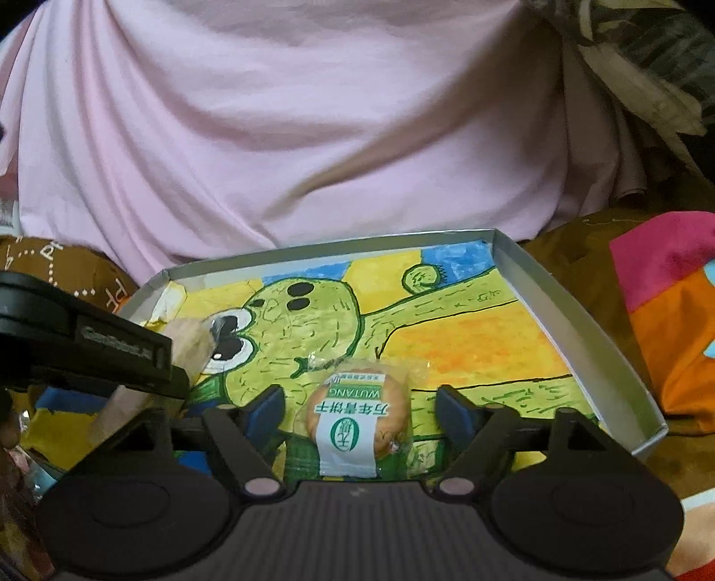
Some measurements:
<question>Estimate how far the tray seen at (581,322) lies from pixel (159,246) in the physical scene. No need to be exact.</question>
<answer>roughly 388 mm</answer>
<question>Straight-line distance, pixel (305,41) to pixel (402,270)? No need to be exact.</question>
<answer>roughly 273 mm</answer>
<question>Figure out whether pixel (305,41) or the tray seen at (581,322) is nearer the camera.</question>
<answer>the tray seen at (581,322)</answer>
